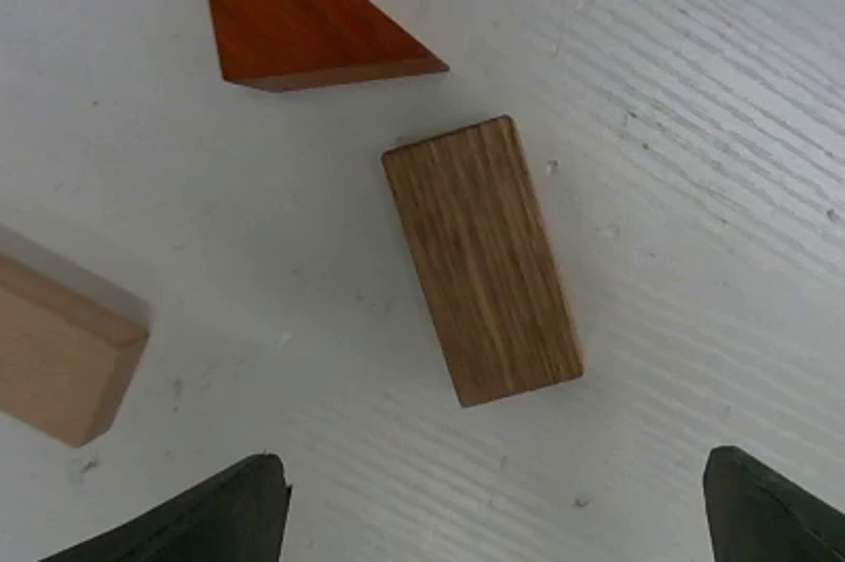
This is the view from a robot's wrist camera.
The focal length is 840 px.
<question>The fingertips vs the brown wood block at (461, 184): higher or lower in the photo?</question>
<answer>In the photo, the fingertips appear lower than the brown wood block at (461, 184).</answer>
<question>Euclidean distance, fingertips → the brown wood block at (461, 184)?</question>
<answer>My estimate: 2.5 inches.</answer>
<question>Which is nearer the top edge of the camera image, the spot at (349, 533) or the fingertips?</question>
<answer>The fingertips are nearer the top of the camera image than the spot at (349, 533).</answer>
